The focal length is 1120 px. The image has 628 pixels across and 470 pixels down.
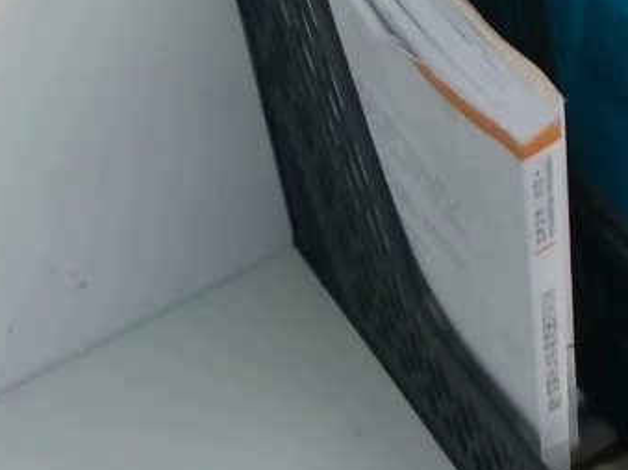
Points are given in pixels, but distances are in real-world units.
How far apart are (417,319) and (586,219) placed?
83 mm

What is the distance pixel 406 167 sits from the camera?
1.293 feet

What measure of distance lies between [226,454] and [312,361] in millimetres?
69

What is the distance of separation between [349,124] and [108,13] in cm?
11.3

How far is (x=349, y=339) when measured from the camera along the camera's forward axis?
0.598m

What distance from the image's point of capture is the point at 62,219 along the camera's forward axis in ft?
1.751

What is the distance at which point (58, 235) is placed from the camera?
53.9 cm

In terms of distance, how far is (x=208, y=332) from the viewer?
0.613 meters

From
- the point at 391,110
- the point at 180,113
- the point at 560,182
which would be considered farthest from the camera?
the point at 180,113

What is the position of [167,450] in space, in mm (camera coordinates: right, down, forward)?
(-75, 111, 567)

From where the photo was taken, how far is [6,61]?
459 millimetres

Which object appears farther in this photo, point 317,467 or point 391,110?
point 317,467

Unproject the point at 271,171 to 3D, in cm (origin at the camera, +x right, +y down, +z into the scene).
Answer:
(-2.2, -3.3, 58.5)

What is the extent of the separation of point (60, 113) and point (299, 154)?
0.367ft

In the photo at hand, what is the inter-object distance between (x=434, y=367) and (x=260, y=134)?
15.0 centimetres

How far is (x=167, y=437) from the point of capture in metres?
0.572

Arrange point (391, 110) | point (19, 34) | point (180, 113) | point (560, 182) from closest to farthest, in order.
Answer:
point (560, 182) → point (391, 110) → point (19, 34) → point (180, 113)

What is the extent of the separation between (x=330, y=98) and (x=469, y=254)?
0.312 ft

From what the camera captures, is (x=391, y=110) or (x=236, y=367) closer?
(x=391, y=110)

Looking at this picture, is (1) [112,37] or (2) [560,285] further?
(1) [112,37]

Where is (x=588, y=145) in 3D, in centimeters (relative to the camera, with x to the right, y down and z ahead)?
(10.8, -3.5, 44.5)

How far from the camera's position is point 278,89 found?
50.5 centimetres

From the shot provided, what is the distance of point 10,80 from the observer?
0.466m
